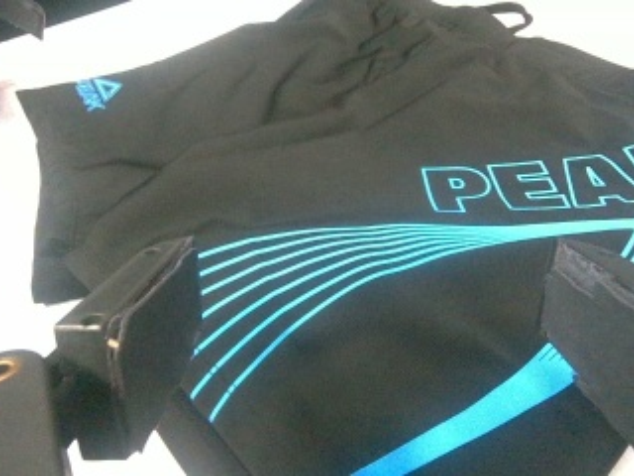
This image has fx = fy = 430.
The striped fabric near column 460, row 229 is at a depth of 0.20 m.
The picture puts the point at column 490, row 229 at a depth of 0.20 m.
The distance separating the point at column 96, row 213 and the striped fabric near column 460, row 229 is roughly 0.19 m.
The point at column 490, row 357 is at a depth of 0.16 m.
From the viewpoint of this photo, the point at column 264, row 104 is 0.30 m away.
